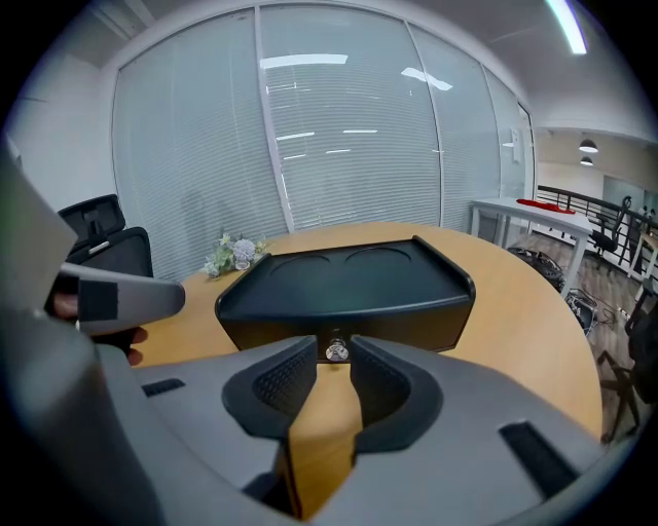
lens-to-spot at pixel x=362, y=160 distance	732 mm
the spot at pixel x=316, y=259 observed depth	207 mm
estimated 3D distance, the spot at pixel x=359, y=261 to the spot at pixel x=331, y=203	679 mm
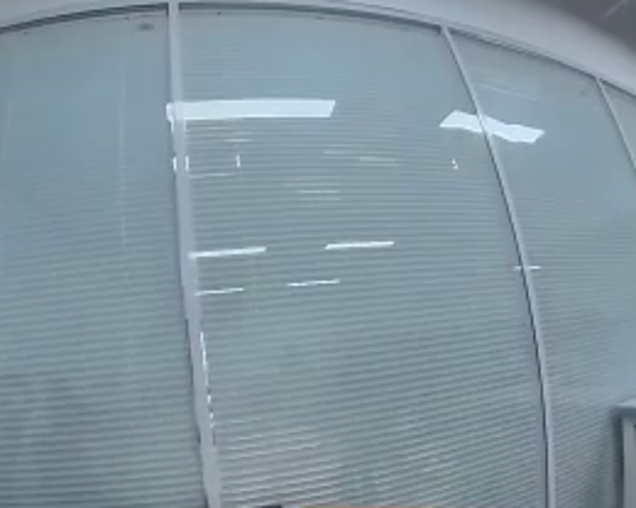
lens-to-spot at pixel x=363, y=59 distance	1268 mm
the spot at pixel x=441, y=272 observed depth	1078 mm
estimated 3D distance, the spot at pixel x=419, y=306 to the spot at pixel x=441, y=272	132 mm
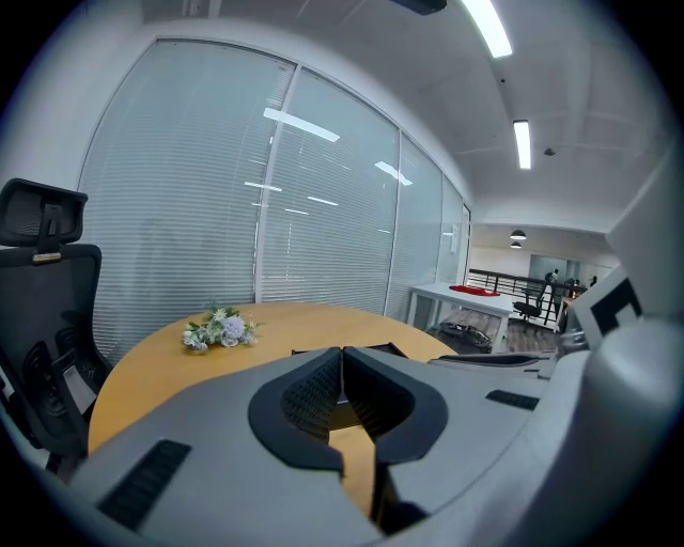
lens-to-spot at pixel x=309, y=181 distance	831 mm
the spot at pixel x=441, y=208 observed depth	1881 mm
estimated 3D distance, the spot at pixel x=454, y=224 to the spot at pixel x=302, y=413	3001 mm
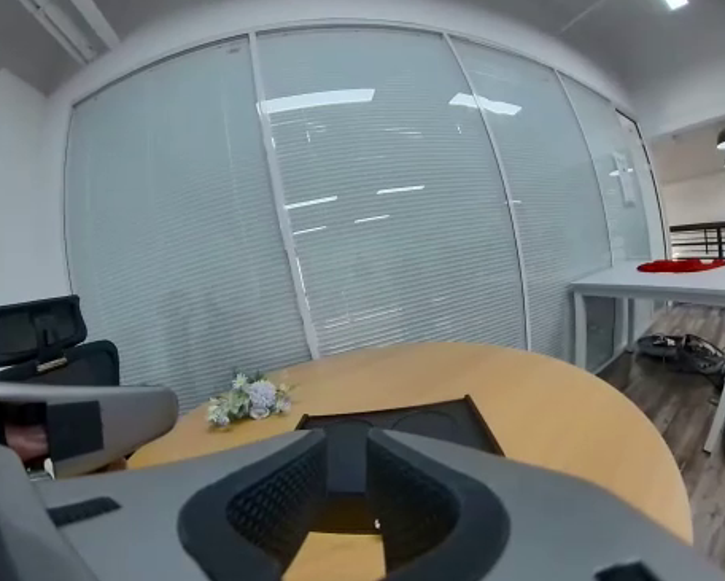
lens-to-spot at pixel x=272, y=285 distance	842 mm
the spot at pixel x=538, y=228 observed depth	1129 mm
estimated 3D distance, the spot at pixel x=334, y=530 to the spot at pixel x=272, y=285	780 mm
